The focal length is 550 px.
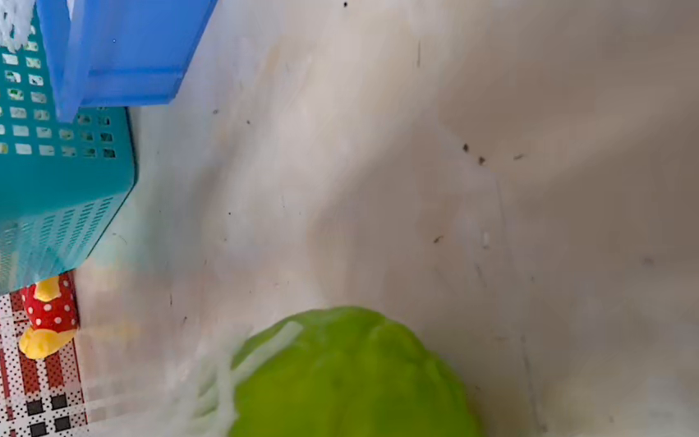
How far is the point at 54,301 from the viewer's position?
0.642 meters

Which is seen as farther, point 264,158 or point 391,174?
point 264,158

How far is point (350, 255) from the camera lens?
17.9cm

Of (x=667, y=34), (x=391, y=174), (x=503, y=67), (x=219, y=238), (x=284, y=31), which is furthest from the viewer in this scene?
(x=219, y=238)

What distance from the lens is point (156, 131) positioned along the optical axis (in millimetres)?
330

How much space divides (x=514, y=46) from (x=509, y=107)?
0.038 feet

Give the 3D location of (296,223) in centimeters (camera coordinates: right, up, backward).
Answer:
(-2.1, -0.2, -20.4)

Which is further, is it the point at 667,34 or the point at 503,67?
the point at 503,67

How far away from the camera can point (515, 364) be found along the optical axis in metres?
0.132

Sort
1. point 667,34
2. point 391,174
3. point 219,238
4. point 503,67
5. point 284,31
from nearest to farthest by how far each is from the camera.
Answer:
point 667,34, point 503,67, point 391,174, point 284,31, point 219,238

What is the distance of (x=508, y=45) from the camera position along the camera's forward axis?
12.9 cm

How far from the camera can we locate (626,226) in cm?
11.2

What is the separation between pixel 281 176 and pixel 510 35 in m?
0.103

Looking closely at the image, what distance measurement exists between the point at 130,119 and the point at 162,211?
78 mm

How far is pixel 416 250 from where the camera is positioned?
0.509 feet

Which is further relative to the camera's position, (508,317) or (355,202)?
(355,202)

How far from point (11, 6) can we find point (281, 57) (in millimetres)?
132

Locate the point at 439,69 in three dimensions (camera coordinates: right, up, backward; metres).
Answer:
(0.020, 0.033, -0.145)

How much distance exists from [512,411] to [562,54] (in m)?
0.073

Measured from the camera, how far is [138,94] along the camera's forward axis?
0.280m

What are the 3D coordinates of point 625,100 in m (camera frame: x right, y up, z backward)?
(0.048, 0.019, -0.111)

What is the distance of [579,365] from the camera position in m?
0.119

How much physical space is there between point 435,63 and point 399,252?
47 mm
